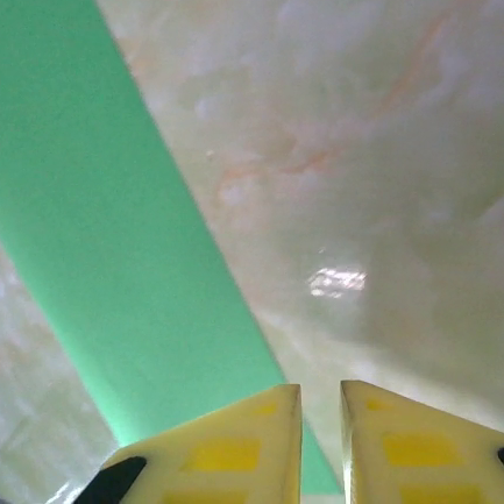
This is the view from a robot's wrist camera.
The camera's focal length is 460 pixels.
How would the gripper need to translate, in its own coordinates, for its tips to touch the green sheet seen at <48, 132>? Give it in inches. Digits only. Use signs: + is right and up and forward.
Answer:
(-3.1, +1.7, +2.4)
